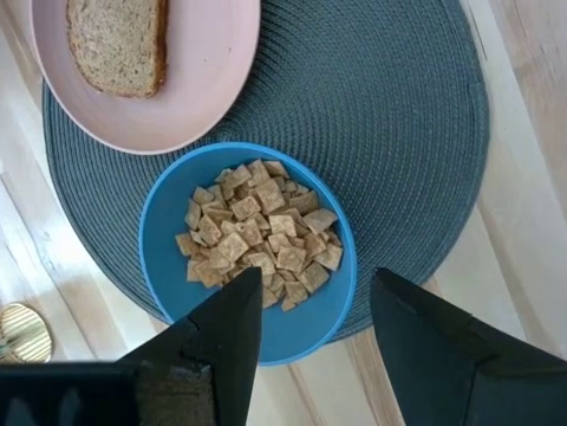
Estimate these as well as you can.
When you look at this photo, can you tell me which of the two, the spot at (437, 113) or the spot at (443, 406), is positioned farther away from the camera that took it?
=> the spot at (437, 113)
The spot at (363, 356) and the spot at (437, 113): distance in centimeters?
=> roughly 19.7 centimetres
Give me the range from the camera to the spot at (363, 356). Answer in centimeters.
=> roughly 31.2 centimetres
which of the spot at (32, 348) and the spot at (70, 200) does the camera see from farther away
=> the spot at (32, 348)
